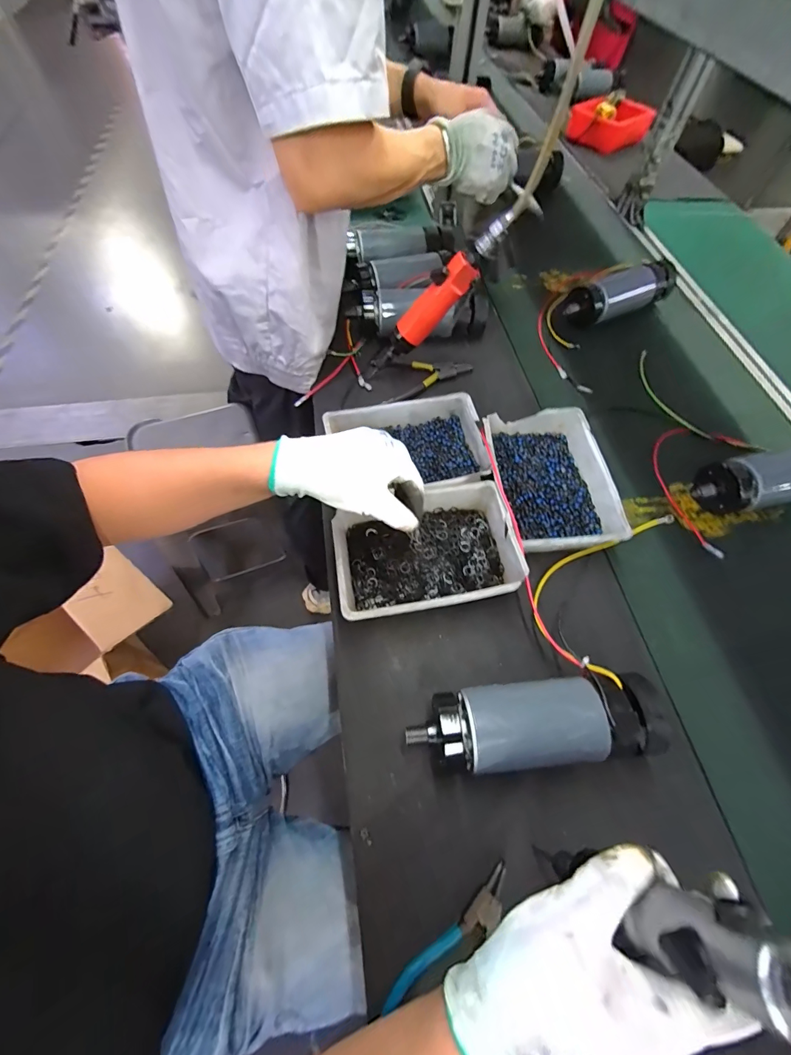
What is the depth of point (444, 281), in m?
0.530
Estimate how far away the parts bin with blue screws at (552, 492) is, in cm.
52.6
